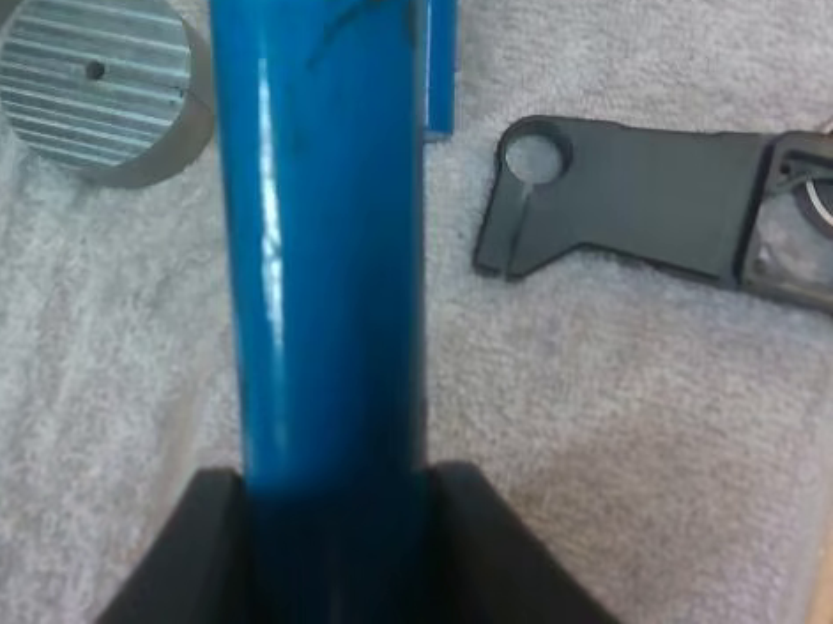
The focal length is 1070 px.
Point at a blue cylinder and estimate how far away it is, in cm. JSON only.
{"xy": [315, 48], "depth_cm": 7.4}
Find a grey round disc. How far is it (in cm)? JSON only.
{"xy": [103, 68], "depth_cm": 26.2}
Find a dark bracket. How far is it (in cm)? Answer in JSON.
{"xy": [688, 204], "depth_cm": 24.7}
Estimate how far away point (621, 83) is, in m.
0.267
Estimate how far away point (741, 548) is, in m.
0.249
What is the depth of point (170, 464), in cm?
27.3
